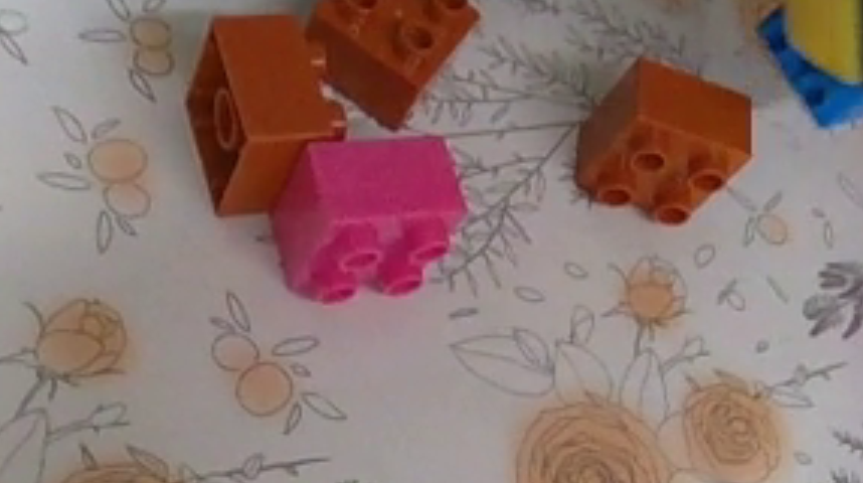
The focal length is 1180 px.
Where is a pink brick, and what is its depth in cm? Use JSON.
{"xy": [369, 209], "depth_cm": 23.8}
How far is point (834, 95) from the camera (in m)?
0.32
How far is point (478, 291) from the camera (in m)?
0.28
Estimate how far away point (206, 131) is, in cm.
26.8
